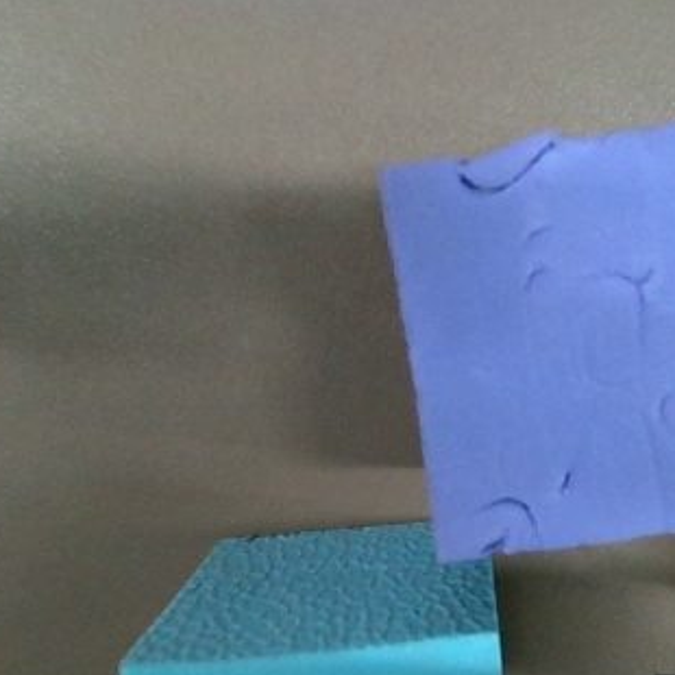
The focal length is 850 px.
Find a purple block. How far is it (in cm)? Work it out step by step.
Location: (619, 295)
Endpoints: (601, 137), (651, 532)
Size in pixels = sqrt((651 - 601)^2 + (532 - 137)^2) = 398 px
True size ≈ 5.7 cm
Depth = focal length * true size / size in pixels = 850 * 5.7 / 398 = 12.2 cm
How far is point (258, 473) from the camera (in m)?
0.183
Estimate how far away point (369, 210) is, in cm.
17.4
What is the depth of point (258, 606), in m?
0.148
